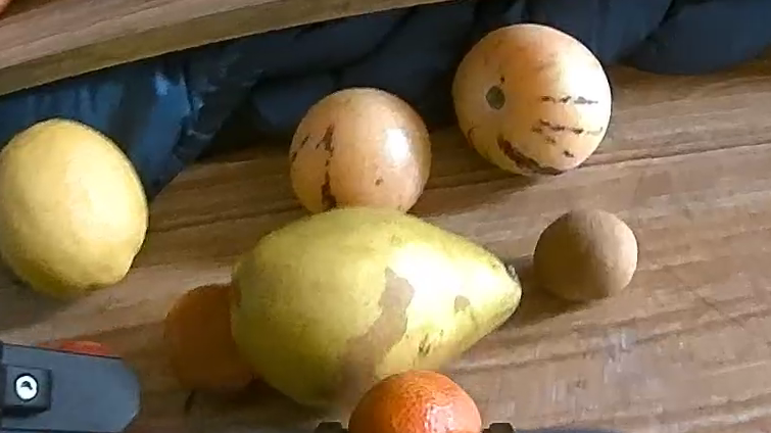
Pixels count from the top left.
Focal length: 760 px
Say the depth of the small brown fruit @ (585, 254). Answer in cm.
The small brown fruit @ (585, 254) sits about 20.7 cm away.
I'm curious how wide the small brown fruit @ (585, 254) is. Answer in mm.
roughly 29 mm
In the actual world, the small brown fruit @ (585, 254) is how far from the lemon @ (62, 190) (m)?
Close to 0.157 m.
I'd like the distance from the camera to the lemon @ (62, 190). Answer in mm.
Its depth is about 216 mm.
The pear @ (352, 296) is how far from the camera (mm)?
I'd estimate 180 mm.
